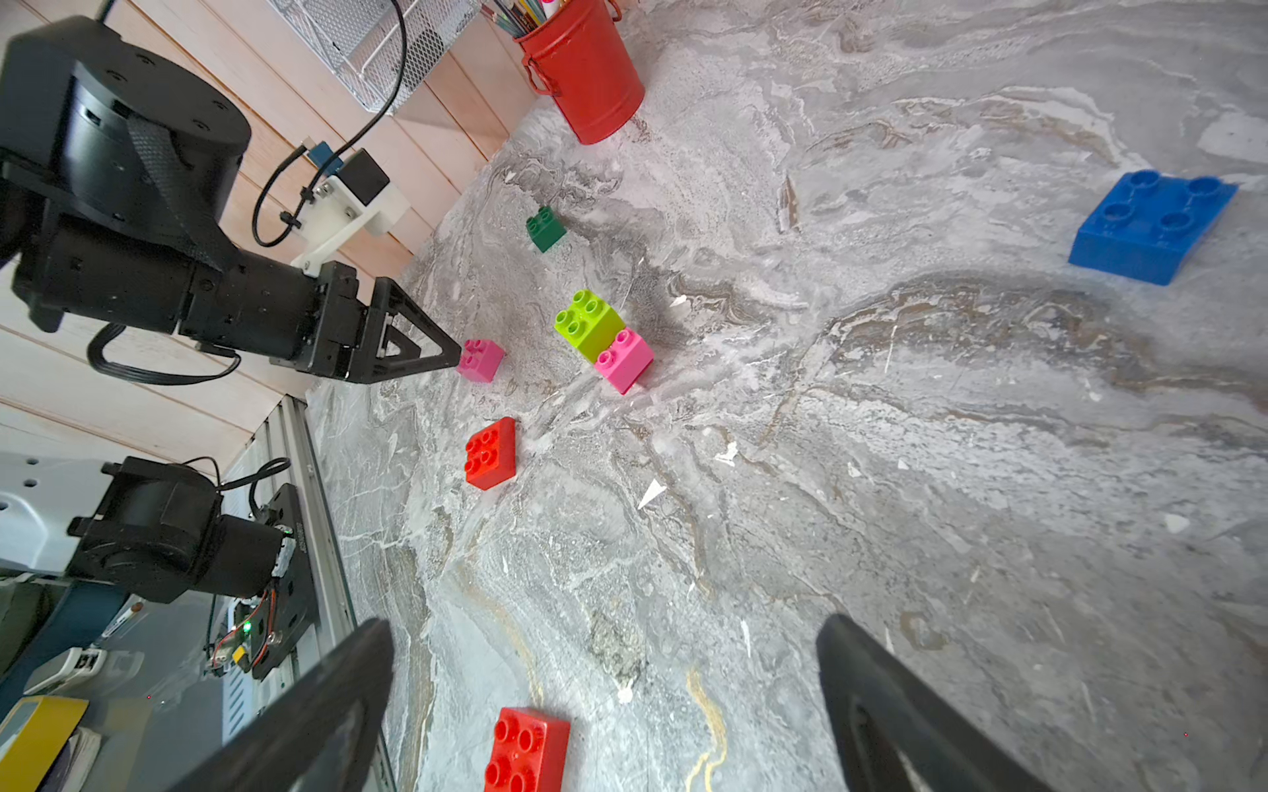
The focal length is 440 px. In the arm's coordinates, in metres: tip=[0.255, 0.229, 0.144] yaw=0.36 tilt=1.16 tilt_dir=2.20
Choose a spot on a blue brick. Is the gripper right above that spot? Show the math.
Blue brick: at (1133, 224)
Spot straight below the gripper: (778, 687)
Offset right in the image ≈ 0.177 m
Offset up in the image ≈ 0.142 m
Image right, in the arm's axes = (cos(yaw), sin(yaw)) = (cos(0.36), sin(0.36)) = (0.936, 0.352)
Image up, in the arm's axes = (-sin(yaw), cos(yaw)) = (-0.352, 0.936)
Move = offset right × image right + offset up × image up = 0.177 × (0.936, 0.352) + 0.142 × (-0.352, 0.936) = (0.116, 0.195) m
Target = tip + move = (0.255, 0.229) + (0.116, 0.195) = (0.371, 0.424) m
Distance to move = √(0.116² + 0.195²) = 0.227 m
Lined up (within 0.02 m)? 0.227 ≥ 0.02, so no
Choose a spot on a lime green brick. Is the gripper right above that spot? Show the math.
Lime green brick: at (588, 323)
Spot straight below the gripper: (778, 687)
Offset right in the image ≈ -0.062 m
Offset up in the image ≈ 0.178 m
Image right, in the arm's axes = (cos(yaw), sin(yaw)) = (cos(0.36), sin(0.36)) = (0.936, 0.352)
Image up, in the arm's axes = (-sin(yaw), cos(yaw)) = (-0.352, 0.936)
Move = offset right × image right + offset up × image up = -0.062 × (0.936, 0.352) + 0.178 × (-0.352, 0.936) = (-0.121, 0.145) m
Target = tip + move = (0.255, 0.229) + (-0.121, 0.145) = (0.134, 0.374) m
Distance to move = √((-0.121)² + 0.145²) = 0.189 m
Lined up (within 0.02 m)? 0.189 ≥ 0.02, so no
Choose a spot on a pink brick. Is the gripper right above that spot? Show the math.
Pink brick: at (627, 356)
Spot straight below the gripper: (778, 687)
Offset right in the image ≈ -0.047 m
Offset up in the image ≈ 0.162 m
Image right, in the arm's axes = (cos(yaw), sin(yaw)) = (cos(0.36), sin(0.36)) = (0.936, 0.352)
Image up, in the arm's axes = (-sin(yaw), cos(yaw)) = (-0.352, 0.936)
Move = offset right × image right + offset up × image up = -0.047 × (0.936, 0.352) + 0.162 × (-0.352, 0.936) = (-0.101, 0.135) m
Target = tip + move = (0.255, 0.229) + (-0.101, 0.135) = (0.154, 0.364) m
Distance to move = √((-0.101)² + 0.135²) = 0.169 m
Lined up (within 0.02 m)? 0.169 ≥ 0.02, so no
